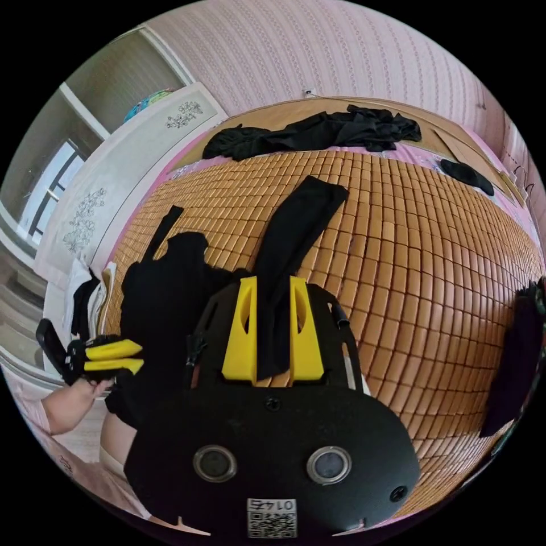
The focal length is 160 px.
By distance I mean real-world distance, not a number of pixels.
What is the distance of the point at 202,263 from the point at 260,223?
0.145m

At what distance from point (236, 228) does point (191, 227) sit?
0.539 feet

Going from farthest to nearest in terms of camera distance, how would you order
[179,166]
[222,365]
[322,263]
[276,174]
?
[179,166] > [276,174] > [322,263] > [222,365]

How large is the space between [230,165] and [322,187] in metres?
0.384

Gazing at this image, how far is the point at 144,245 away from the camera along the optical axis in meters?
0.490

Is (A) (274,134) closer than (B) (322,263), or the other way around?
(B) (322,263)

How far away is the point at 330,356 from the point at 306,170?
414mm

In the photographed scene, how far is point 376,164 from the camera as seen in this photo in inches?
11.05

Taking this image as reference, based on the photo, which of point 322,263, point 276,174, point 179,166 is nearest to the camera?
point 322,263

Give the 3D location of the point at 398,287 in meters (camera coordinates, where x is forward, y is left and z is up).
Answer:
(0.188, -0.182, -0.014)

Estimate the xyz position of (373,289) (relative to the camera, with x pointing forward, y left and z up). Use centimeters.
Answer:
(20.1, -14.4, -1.7)

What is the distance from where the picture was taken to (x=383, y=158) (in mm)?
281

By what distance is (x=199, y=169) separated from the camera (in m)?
0.582

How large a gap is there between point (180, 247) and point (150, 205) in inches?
24.88

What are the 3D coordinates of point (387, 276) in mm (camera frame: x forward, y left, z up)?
(199, -169, 2)

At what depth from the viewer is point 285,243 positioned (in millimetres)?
270

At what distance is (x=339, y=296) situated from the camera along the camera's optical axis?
0.216 m

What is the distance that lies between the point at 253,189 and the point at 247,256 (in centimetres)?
20.2

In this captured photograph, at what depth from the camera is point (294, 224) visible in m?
0.279

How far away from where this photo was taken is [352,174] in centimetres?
28.9

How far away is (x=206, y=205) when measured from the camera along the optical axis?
419 mm
